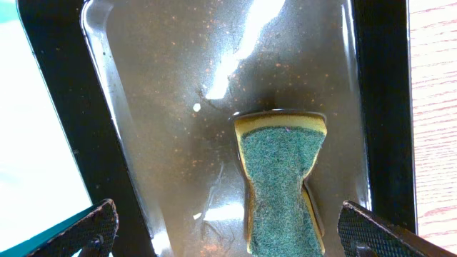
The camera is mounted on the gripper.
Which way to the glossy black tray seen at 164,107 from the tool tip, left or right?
Left

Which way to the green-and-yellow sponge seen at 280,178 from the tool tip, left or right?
Right

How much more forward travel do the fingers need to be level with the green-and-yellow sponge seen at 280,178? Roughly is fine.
About 2 in

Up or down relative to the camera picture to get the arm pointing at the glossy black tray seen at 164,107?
Up

